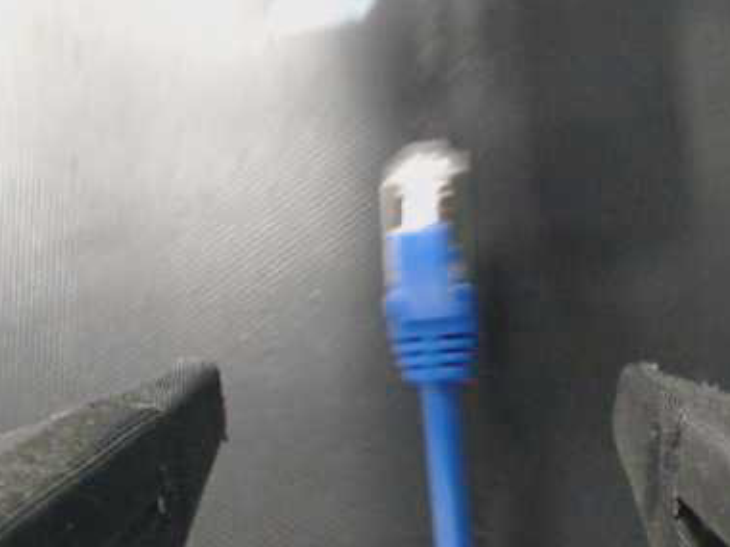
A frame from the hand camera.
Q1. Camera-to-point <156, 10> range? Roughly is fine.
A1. 23 cm

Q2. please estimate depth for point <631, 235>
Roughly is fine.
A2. 21 cm

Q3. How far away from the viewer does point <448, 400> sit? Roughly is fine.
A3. 19 cm

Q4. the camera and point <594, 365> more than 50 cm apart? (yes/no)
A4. No

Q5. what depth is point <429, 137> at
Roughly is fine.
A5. 22 cm

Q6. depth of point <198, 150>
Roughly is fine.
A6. 22 cm

